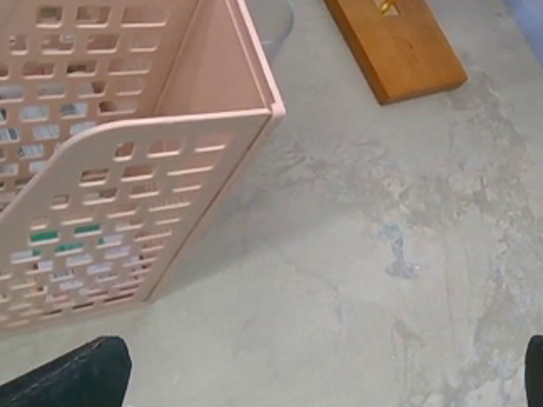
**How far left/right must the TCP travel to sit in line with the basket at 109,97, in inches? No need to be exact.**
left by 5

**Quick check: fingertips to the basket at 109,97, along the approach axis, how far, in inches? No need to be exact. Leave out the unit.**
9

